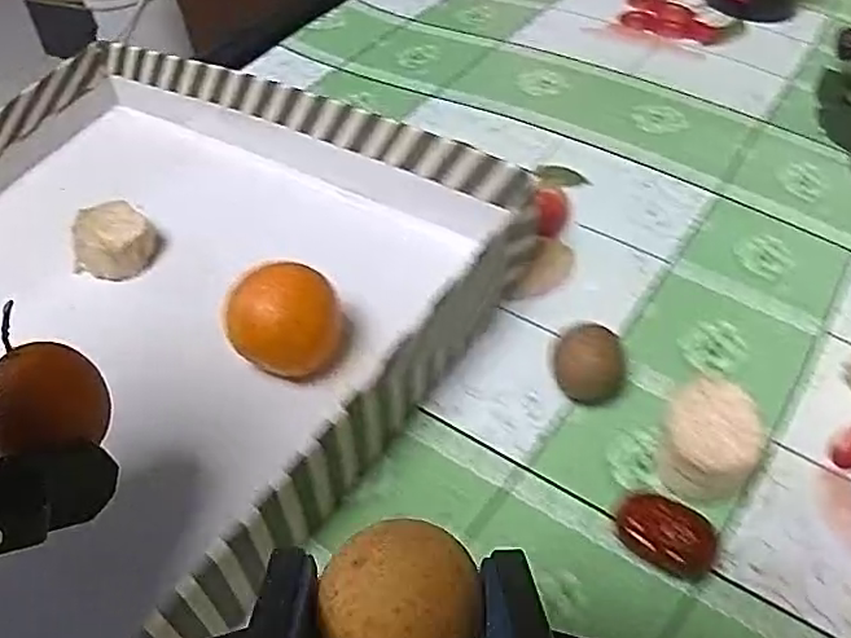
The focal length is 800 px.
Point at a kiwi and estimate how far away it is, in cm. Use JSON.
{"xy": [588, 361], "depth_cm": 21.6}
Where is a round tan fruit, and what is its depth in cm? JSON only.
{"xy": [400, 614], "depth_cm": 10.2}
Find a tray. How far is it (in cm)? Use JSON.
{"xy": [372, 430], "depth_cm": 21.1}
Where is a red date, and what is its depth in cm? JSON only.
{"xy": [663, 533], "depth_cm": 18.2}
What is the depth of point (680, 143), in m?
0.301
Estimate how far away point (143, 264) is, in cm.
27.6
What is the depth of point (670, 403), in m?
0.223
